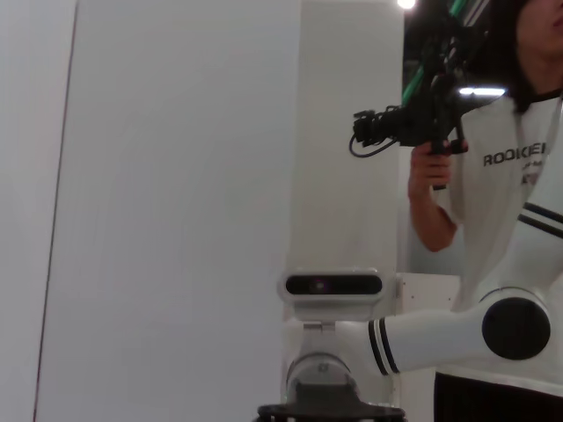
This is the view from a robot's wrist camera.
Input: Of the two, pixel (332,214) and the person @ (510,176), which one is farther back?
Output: pixel (332,214)
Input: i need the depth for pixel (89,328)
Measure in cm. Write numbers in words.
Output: eighty-eight centimetres
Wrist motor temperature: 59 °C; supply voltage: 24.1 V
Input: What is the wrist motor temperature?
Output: 59 °C
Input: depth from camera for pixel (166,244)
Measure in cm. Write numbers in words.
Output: ninety centimetres
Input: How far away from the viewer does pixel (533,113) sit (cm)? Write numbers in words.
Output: one hundred eight centimetres
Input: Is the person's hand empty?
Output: No
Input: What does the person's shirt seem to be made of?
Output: Fabric
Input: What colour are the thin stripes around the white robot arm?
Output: The stripes are black.
